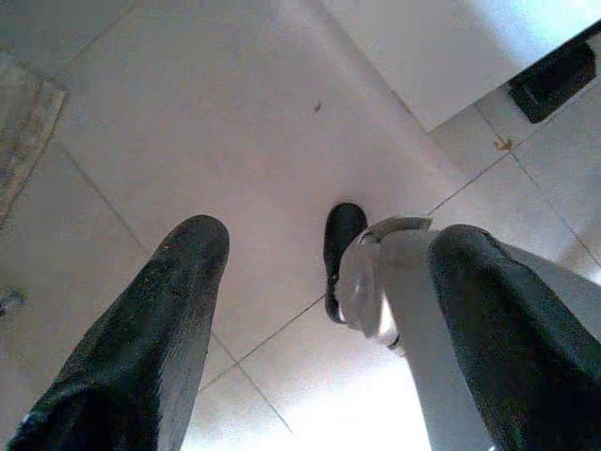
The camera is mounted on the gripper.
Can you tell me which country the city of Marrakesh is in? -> Marrakesh is in Morocco.
Would the point at (268, 335) be more than 1.3 meters from the camera in this shot? -> no
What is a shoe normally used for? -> Protecting the foot when walking
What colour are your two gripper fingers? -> They are black.
How far into the scene is the point at (95, 165), counting from the camera? (Unit: m) -> 0.638 meters
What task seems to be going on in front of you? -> It isn't clear, but your gripper is open above the floor and isn't obviously holding anything.
camera to the tiled floor at (235, 141) distance pls
(Unit: m) -> 0.619 meters
which of the point at (292, 345) and the point at (223, 251) does the camera see from farther away -> the point at (292, 345)
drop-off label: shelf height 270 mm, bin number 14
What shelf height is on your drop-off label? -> 270 mm
